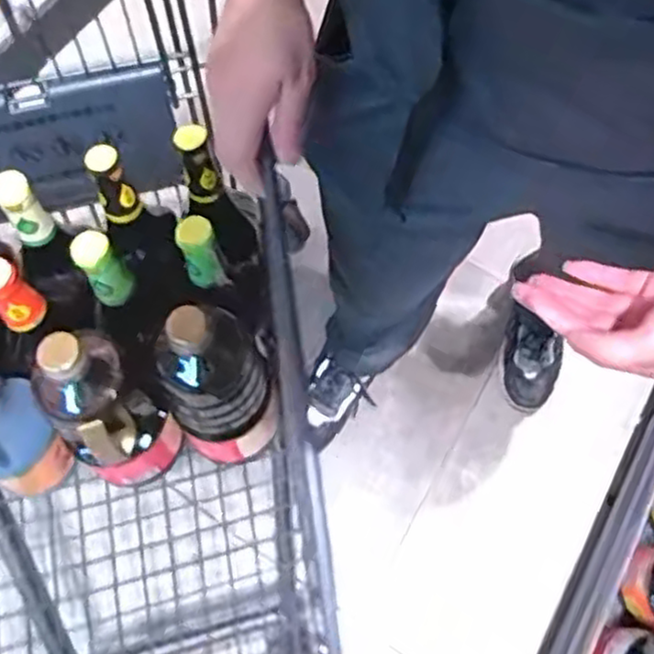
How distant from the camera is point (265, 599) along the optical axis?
0.750 meters

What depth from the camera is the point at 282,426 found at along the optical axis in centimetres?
79.8

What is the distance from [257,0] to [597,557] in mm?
971

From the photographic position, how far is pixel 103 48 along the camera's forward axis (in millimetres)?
1540

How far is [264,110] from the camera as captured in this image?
0.468 m

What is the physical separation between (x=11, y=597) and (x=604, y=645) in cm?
71.8

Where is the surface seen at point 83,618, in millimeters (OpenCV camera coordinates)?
(-225, 260, 745)

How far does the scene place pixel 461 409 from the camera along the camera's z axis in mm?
1263

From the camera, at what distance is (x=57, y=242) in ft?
2.422

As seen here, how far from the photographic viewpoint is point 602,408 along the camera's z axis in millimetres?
1299

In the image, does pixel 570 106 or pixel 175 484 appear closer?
pixel 570 106

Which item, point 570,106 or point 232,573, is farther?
point 232,573

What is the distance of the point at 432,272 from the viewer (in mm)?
795

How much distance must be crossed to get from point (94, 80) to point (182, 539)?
1.505 feet

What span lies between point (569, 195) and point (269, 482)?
16.86 inches

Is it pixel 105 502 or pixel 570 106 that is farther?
pixel 105 502

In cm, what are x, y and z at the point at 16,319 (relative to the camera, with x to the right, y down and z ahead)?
(-27.3, -1.2, 65.2)

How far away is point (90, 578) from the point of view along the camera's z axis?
2.493 ft

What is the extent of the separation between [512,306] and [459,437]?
24.2cm

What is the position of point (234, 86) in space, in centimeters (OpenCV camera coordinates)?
(-6.1, -15.9, 45.7)

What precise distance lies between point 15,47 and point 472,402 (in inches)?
41.83

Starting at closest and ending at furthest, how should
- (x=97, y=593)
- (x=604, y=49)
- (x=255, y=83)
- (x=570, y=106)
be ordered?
(x=604, y=49) < (x=570, y=106) < (x=255, y=83) < (x=97, y=593)

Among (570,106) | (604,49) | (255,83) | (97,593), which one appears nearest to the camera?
(604,49)
